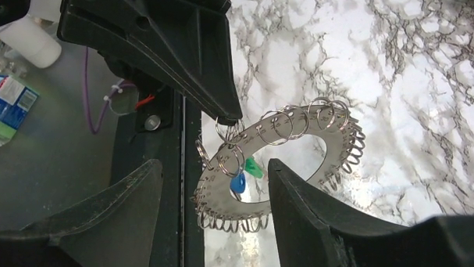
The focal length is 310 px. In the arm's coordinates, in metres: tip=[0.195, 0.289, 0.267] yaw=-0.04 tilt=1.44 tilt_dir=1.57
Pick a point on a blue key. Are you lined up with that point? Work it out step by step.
Blue key: pixel (238, 182)
Where the gripper would land, going straight down: (290, 254)
Offset right in the image ≈ -0.009 m
Offset up in the image ≈ 0.023 m
Image right, in the arm's axes = (cos(yaw), sin(yaw)) = (cos(-0.04), sin(-0.04)) = (0.999, -0.040)
Image up, in the arm's axes = (-sin(yaw), cos(yaw)) = (0.040, 0.999)
Move = offset right × image right + offset up × image up = -0.009 × (0.999, -0.040) + 0.023 × (0.040, 0.999) = (-0.008, 0.023) m
Target = tip + move = (0.195, 0.289) + (-0.008, 0.023) = (0.187, 0.312) m
Length of the move = √((-0.008)² + 0.023²) = 0.024 m
Lined up (within 0.02 m)? 0.024 ≥ 0.02, so no
